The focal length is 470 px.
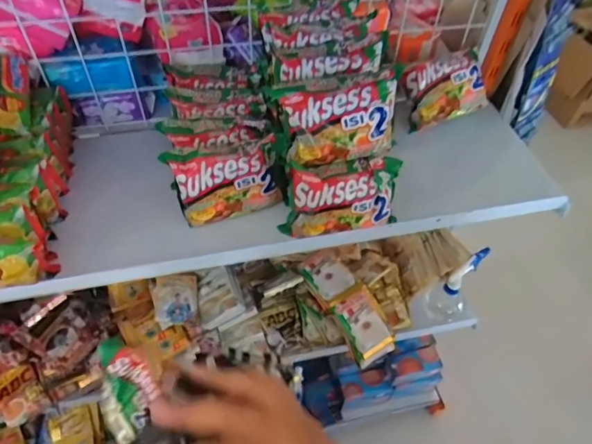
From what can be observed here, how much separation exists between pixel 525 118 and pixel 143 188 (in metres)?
0.742

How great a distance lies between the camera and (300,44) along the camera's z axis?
2.050 feet

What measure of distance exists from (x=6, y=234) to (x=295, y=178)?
34.7 centimetres

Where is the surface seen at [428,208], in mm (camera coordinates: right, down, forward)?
(319, -32, 1118)

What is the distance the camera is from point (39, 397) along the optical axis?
0.828 m

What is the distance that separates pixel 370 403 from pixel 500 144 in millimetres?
717

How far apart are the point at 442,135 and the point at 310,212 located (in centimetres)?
51.0

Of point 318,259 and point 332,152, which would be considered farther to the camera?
point 318,259

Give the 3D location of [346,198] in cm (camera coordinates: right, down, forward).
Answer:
(6.5, -3.1, 59.6)

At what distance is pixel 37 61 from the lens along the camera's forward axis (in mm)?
673

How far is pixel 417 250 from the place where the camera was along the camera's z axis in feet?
3.360

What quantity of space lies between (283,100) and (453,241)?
2.027 feet

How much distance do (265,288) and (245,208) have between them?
0.293 metres

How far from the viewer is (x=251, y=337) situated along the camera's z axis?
936 millimetres

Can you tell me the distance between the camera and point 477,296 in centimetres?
155.6

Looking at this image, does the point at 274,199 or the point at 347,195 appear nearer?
the point at 347,195

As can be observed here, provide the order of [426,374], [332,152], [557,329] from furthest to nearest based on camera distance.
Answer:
[557,329], [426,374], [332,152]

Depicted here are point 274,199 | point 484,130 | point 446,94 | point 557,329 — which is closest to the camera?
point 274,199

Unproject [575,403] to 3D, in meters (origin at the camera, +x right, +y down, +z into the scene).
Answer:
(0.882, 0.573, 1.473)

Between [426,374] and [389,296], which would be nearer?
[389,296]

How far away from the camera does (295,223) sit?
2.149ft

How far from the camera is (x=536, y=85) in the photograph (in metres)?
0.810

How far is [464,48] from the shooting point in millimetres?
814
